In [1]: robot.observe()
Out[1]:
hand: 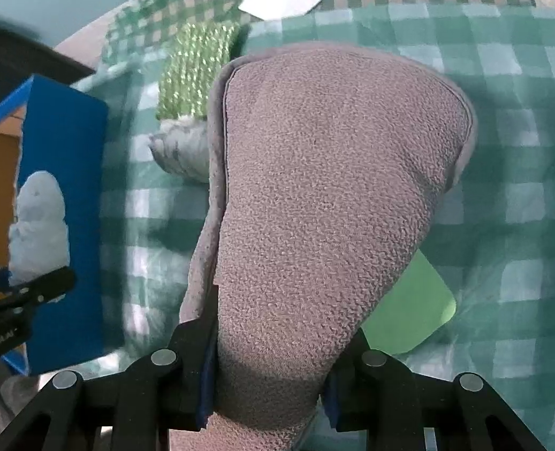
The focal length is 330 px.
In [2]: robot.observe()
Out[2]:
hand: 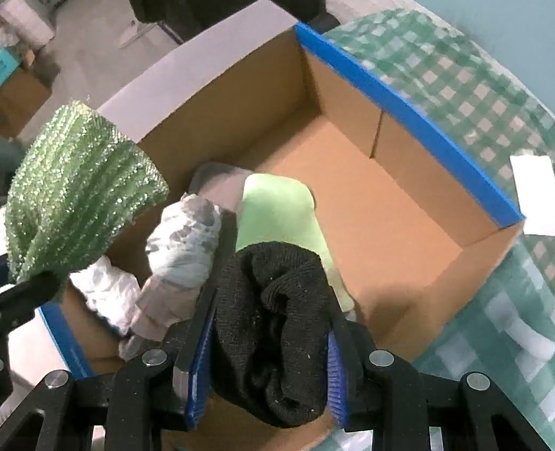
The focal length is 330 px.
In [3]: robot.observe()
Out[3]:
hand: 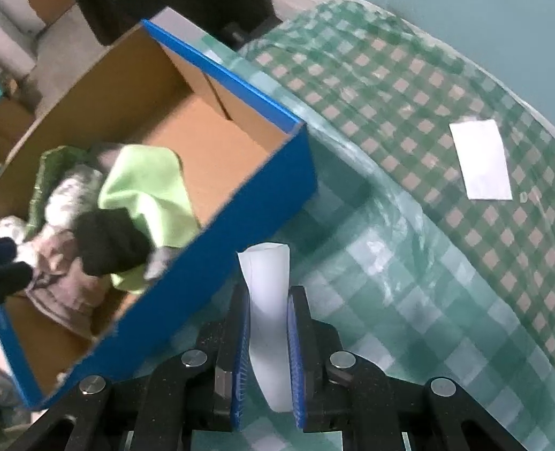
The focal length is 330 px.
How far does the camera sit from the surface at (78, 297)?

Approximately 0.26 metres.

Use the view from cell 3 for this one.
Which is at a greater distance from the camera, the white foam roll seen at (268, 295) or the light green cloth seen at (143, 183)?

Farther: the light green cloth

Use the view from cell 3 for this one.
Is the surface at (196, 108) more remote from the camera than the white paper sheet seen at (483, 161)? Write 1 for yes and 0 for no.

0

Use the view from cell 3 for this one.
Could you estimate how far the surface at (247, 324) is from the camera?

The depth is 0.11 metres.

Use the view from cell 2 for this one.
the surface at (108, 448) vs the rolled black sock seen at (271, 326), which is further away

That's the rolled black sock seen at (271, 326).

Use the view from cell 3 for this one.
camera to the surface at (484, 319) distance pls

Depth: 0.24 metres.

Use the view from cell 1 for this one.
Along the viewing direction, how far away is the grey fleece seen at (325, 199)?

Looks like 0.09 metres.

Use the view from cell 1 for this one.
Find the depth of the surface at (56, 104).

Its depth is about 0.27 metres.

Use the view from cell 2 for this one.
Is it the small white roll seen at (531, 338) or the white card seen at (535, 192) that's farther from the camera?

It would be the white card.

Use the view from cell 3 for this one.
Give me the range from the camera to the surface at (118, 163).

The surface at (118, 163) sits about 0.30 metres away.

